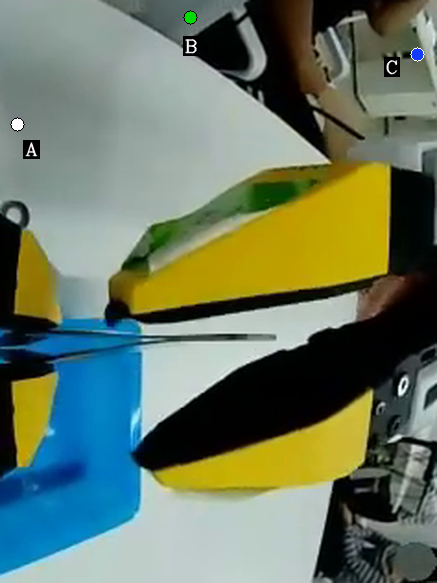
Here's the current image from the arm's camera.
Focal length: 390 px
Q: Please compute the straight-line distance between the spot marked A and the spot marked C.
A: Approximately 372.1 centimetres
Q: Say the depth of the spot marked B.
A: Approximately 26.4 centimetres
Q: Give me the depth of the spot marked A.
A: Approximately 18.6 centimetres
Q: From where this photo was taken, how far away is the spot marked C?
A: Approximately 267.5 centimetres
